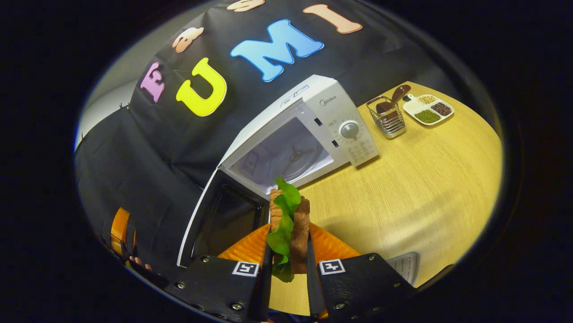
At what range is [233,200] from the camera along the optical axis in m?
0.367

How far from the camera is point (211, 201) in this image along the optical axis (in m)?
0.302

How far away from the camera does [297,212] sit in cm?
12.7

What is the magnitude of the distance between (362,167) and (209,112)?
73.0 cm

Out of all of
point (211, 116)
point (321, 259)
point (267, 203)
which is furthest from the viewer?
point (211, 116)

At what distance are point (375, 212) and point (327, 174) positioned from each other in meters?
0.203

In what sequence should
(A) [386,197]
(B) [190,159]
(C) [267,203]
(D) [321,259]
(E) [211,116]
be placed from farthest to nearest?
(B) [190,159] > (E) [211,116] > (C) [267,203] > (A) [386,197] > (D) [321,259]

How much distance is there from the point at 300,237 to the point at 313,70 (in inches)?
25.85

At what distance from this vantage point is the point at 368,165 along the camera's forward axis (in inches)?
13.27

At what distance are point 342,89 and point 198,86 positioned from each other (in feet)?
2.287

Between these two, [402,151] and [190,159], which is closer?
[402,151]

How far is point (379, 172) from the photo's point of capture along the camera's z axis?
11.85 inches

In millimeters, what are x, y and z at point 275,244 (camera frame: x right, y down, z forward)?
(-10, 72, 97)

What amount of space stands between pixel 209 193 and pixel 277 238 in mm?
281

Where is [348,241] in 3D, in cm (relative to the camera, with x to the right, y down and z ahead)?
(12.4, 17.9, 23.7)

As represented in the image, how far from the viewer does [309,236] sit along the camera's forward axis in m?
0.112

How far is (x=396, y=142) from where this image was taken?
1.022ft

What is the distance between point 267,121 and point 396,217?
0.352m

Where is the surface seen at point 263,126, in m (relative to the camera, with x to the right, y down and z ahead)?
(-0.055, -0.094, 0.300)

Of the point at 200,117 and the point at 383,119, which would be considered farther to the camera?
the point at 200,117

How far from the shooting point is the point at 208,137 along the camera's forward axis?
2.352 ft

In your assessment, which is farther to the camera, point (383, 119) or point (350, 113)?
point (383, 119)

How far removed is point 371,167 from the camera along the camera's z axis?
0.327 metres
